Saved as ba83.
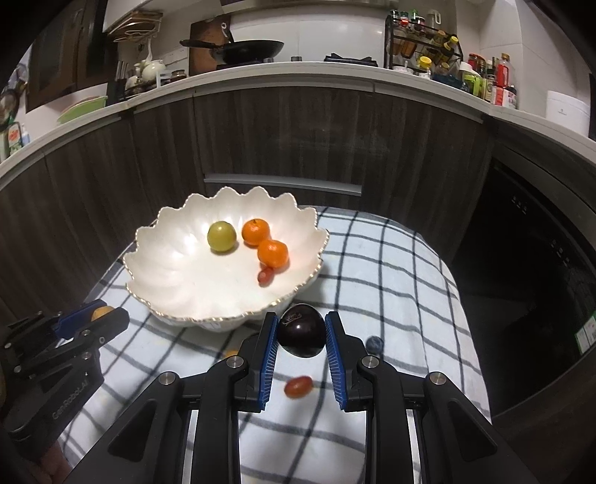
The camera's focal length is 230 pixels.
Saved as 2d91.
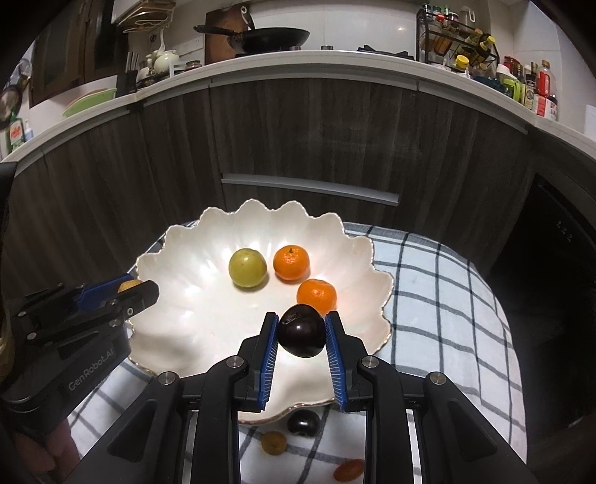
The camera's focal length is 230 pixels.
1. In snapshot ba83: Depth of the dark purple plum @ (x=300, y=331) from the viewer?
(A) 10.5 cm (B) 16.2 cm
A
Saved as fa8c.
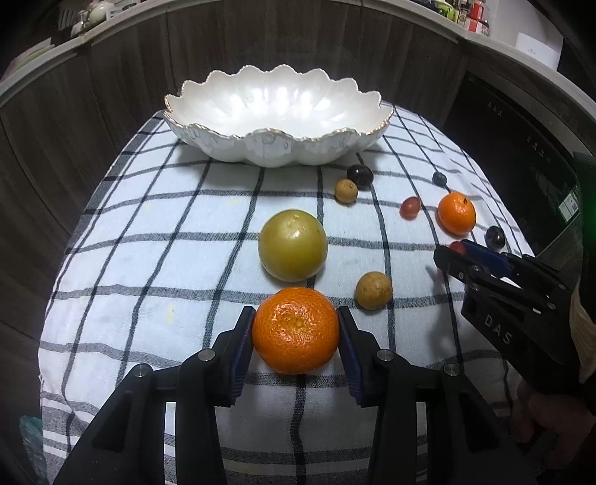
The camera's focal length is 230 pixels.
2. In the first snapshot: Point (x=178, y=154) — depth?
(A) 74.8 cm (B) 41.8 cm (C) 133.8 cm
A
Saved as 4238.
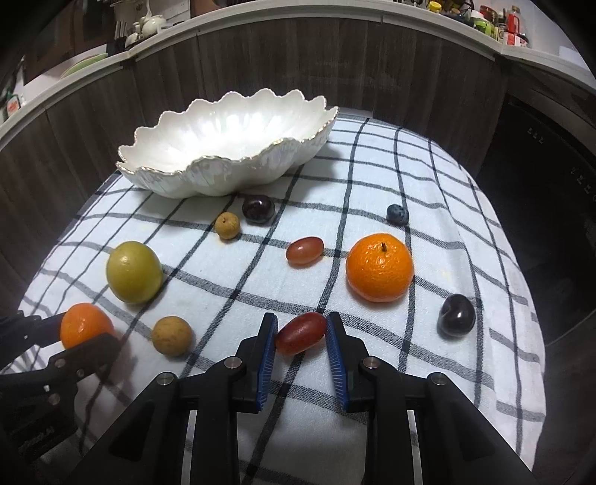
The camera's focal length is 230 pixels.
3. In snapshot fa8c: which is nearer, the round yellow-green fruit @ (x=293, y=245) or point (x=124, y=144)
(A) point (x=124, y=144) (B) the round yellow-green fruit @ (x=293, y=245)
B
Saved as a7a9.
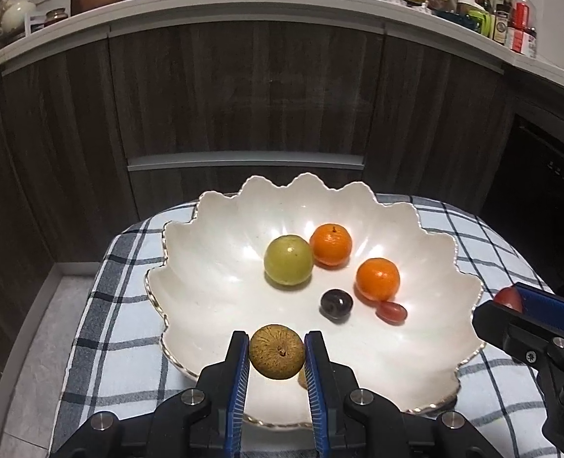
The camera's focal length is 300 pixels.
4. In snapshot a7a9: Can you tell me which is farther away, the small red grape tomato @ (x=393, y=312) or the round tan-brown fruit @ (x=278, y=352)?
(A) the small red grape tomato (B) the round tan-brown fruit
A
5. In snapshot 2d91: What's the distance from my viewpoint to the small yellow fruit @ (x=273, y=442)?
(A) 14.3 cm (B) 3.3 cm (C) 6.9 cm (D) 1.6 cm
A
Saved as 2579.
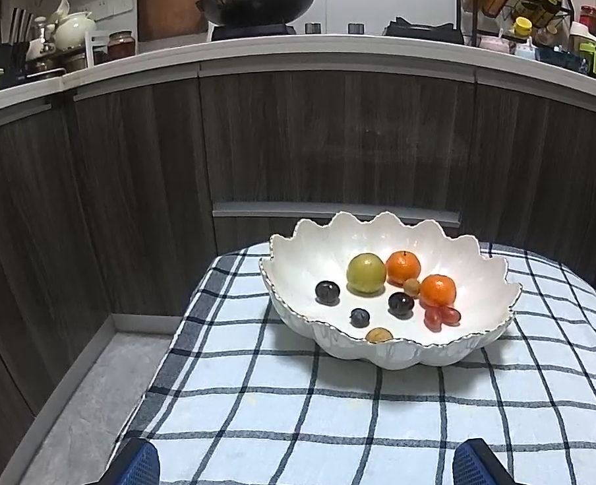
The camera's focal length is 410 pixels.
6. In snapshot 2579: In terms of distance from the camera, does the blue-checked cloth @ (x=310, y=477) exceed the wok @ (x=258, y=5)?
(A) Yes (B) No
B
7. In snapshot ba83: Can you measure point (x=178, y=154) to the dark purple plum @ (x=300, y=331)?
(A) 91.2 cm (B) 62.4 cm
A
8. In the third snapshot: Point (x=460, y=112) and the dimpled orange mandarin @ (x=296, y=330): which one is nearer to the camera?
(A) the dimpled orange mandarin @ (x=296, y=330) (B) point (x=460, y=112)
A
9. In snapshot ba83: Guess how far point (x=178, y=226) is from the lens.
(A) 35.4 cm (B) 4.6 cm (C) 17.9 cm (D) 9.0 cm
A
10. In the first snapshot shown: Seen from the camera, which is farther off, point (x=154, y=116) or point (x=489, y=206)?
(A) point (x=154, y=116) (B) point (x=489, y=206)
A
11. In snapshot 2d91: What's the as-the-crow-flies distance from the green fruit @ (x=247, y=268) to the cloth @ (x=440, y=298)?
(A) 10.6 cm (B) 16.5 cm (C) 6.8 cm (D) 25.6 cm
D
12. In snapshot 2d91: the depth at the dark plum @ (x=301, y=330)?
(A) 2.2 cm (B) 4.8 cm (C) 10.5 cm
C
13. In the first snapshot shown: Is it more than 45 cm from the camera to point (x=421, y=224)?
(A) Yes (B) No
A
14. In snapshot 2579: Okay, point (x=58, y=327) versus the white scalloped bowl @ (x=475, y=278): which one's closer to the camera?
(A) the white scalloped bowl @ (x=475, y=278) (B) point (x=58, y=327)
A
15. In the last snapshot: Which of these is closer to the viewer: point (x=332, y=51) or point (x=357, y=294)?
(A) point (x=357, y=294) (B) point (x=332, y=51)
A
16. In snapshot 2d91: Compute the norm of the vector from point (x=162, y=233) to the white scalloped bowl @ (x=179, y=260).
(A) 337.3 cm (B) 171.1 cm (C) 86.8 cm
C
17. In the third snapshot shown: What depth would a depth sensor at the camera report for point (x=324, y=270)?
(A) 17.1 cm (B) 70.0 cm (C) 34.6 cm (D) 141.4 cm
A
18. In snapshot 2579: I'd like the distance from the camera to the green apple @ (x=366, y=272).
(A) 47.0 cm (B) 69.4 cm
A
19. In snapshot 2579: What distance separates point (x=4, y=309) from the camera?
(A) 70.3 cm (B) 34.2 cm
A
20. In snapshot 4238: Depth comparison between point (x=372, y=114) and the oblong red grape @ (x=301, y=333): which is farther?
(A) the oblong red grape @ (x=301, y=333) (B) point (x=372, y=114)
B
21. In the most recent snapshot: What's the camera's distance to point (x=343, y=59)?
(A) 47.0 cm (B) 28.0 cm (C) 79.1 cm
C
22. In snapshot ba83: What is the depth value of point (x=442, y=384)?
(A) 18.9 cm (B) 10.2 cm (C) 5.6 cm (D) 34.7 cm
C
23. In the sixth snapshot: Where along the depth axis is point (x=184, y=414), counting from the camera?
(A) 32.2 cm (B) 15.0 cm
A
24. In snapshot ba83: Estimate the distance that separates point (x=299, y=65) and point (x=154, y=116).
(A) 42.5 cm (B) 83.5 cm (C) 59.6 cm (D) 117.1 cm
C
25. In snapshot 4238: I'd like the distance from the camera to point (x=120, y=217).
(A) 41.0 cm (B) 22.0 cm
B
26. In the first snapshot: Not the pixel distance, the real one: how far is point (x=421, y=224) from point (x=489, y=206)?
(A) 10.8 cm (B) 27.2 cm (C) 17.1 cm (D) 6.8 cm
B
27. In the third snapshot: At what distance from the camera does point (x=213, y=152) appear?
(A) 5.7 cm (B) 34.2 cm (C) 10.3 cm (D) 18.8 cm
D
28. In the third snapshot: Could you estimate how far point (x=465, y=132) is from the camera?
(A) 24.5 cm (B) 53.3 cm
B
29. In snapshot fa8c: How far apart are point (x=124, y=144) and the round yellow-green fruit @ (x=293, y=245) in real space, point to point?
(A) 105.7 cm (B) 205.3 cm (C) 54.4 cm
A
